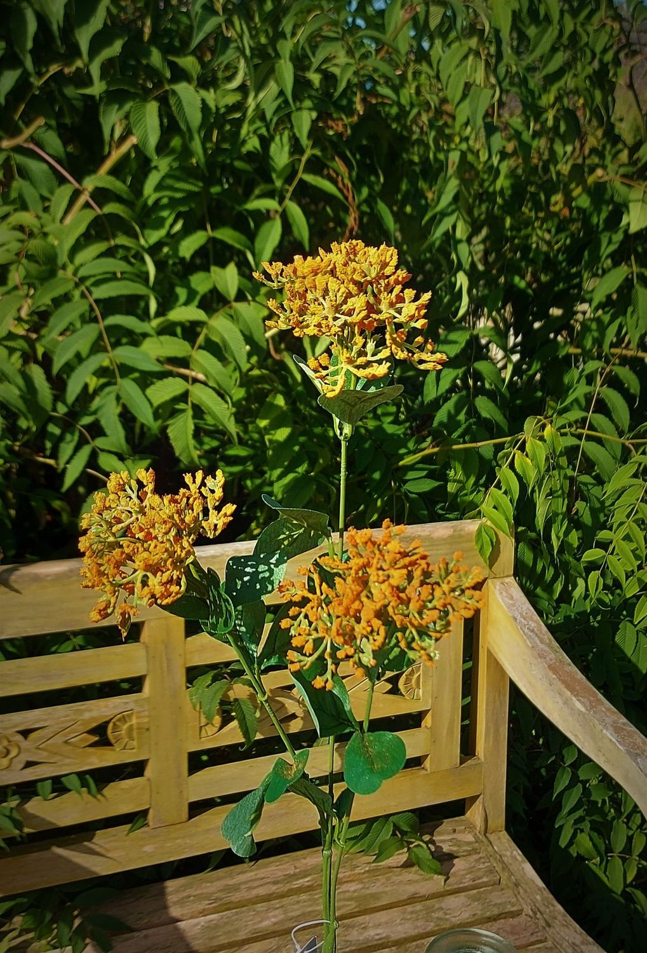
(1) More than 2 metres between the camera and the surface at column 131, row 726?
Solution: no
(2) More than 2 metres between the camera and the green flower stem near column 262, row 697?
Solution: no
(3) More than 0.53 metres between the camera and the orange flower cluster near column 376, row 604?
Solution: yes
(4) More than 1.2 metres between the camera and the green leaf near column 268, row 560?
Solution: no
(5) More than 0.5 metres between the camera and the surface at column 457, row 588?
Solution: yes
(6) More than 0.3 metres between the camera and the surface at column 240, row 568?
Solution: yes
